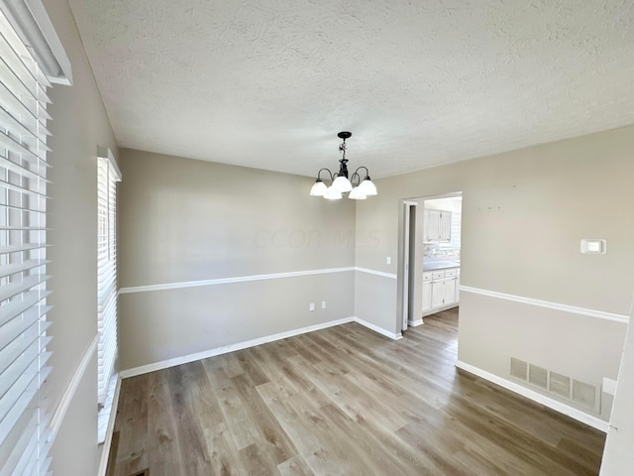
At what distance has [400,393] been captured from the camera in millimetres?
2545

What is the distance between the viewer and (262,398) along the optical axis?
96.3 inches

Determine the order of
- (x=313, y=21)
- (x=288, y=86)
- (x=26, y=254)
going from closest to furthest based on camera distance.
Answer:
(x=26, y=254) < (x=313, y=21) < (x=288, y=86)

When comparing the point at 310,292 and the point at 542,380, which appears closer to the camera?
the point at 542,380

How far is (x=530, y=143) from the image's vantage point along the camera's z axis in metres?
2.39

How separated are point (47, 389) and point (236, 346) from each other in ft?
8.99

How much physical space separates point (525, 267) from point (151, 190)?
402 cm

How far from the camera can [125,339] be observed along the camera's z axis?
2711mm

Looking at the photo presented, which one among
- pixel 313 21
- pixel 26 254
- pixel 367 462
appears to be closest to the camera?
pixel 26 254

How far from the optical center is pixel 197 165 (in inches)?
120

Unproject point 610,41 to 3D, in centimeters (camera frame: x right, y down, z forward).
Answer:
(130, -87, 112)

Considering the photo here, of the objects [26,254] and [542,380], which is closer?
[26,254]

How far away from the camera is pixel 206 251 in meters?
3.17

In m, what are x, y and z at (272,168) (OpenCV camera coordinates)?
(-0.60, -0.95, 3.44)

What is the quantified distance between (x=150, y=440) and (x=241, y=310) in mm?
1594

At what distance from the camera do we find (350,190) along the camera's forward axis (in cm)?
207

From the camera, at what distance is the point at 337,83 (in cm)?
146

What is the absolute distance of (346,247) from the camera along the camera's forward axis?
4391mm

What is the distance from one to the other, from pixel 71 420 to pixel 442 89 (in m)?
2.47

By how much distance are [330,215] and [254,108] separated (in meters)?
2.54

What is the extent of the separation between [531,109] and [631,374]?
5.50 feet

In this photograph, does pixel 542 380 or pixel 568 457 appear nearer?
pixel 568 457

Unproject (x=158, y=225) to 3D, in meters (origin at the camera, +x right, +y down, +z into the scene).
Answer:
(-1.79, -0.14, 2.86)
